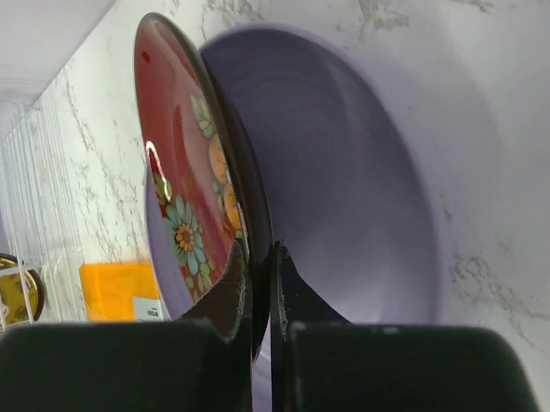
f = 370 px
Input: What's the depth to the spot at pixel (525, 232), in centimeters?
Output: 12.4 cm
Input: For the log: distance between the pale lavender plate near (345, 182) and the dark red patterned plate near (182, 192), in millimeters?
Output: 92 mm
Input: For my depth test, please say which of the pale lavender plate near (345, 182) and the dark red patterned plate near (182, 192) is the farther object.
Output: the dark red patterned plate
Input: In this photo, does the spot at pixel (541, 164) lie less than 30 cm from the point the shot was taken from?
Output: yes
